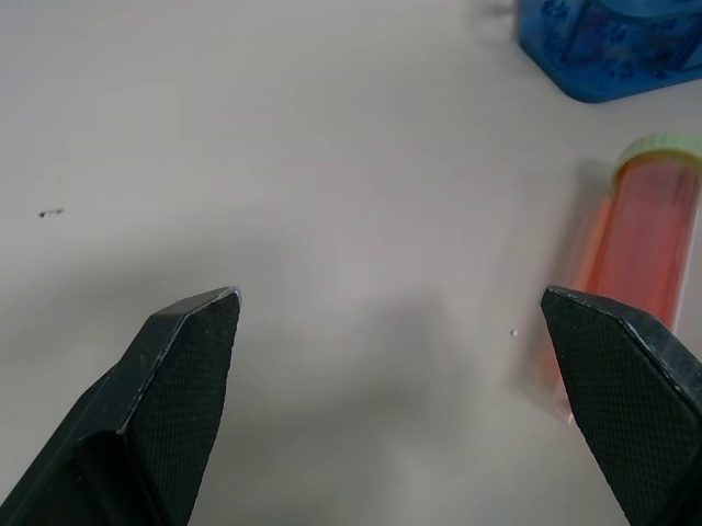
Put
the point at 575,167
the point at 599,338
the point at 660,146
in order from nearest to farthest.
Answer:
the point at 599,338, the point at 660,146, the point at 575,167

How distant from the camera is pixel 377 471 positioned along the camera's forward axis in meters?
0.115

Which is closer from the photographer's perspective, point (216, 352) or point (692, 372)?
point (692, 372)

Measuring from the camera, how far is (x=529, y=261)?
0.162 meters

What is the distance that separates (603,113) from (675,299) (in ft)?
0.381

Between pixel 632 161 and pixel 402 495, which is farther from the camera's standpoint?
pixel 632 161

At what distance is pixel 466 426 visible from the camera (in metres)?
0.126

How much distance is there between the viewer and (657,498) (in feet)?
0.207

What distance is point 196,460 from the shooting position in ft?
0.242

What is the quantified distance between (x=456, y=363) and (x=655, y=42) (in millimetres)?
193

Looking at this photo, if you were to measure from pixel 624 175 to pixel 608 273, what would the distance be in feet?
0.167

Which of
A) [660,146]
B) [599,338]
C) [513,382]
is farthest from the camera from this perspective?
[660,146]

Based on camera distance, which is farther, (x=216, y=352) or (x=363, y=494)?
(x=363, y=494)

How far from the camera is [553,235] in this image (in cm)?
16.9

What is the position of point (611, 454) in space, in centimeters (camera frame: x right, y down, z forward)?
(4.5, 3.3, 7.4)

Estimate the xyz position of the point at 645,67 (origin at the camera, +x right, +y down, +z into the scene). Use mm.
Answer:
(152, -102, 219)

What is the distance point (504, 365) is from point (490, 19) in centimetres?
21.9

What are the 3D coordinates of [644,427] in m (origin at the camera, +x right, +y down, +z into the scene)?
(0.045, 0.025, 0.066)

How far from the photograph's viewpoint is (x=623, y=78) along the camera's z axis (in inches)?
8.65

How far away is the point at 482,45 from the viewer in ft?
0.800

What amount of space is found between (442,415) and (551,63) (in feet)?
0.644

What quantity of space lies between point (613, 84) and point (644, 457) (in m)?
0.214

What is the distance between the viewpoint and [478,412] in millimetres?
129
